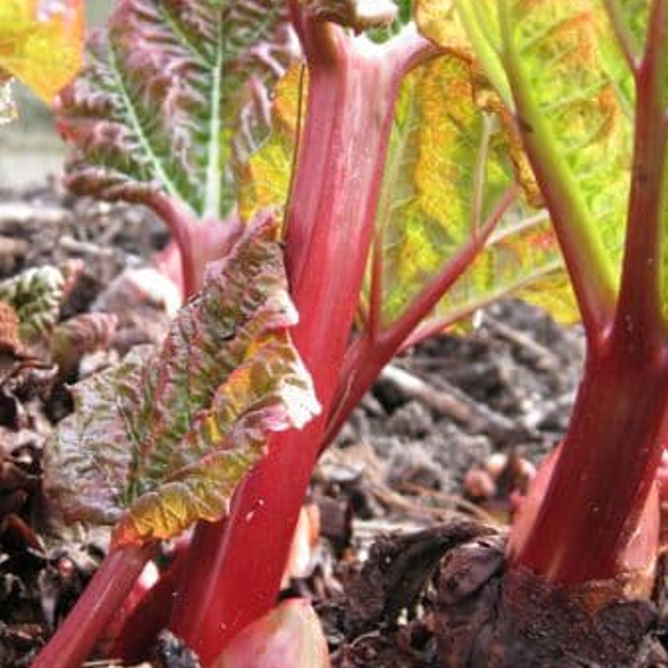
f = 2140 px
Question: How far back from the lens is the green rhubarb leaf located at (186, 406)? [centimeters] Digits only.
Answer: 44.9

Question: From where this photo was taken, how far away is the point at (599, 44)? [centimeters] Digits only.
Answer: 43.9

Question: Which has more distance from the camera: the point at (204, 469) or the point at (469, 178)?
Answer: point at (469, 178)

Question: The pink stalk located at (625, 346): more than 30 cm from the lens or not? Return a boolean.
Answer: true

Question: Next, the distance between the green rhubarb leaf located at (186, 406) and the pink stalk located at (625, 346). [centimeters] Digits only.
Answer: 9.2

